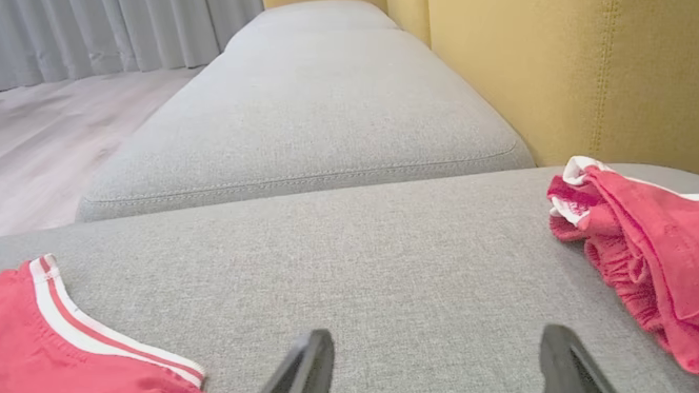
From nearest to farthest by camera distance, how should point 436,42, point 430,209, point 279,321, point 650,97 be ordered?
point 279,321, point 430,209, point 650,97, point 436,42

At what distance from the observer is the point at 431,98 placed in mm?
773

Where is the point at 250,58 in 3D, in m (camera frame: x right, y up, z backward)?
(-0.214, 0.299, -1.288)

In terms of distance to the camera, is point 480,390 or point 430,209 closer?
point 480,390

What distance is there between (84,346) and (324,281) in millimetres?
119

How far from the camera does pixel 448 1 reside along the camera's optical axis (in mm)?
1285

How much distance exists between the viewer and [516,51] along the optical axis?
2.510 ft

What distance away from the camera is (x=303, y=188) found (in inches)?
24.91

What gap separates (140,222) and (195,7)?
3.485 metres

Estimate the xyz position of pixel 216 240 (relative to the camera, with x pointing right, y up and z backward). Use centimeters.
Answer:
(-8.9, -3.1, -36.9)

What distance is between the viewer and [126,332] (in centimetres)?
27.3

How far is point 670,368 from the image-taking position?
20.3 centimetres

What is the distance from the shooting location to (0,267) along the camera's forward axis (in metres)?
0.375

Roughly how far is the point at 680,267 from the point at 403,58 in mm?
903

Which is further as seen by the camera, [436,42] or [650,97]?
[436,42]

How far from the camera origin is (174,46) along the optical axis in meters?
3.716

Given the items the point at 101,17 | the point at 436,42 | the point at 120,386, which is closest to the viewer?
the point at 120,386

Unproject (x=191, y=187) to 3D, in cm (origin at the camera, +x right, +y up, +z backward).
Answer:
(-17.5, 0.7, -63.0)

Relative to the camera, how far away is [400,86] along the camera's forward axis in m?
0.836

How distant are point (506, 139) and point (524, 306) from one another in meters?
0.433

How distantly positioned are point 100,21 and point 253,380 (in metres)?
3.917

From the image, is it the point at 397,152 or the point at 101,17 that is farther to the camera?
the point at 101,17

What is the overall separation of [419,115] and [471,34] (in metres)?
0.442
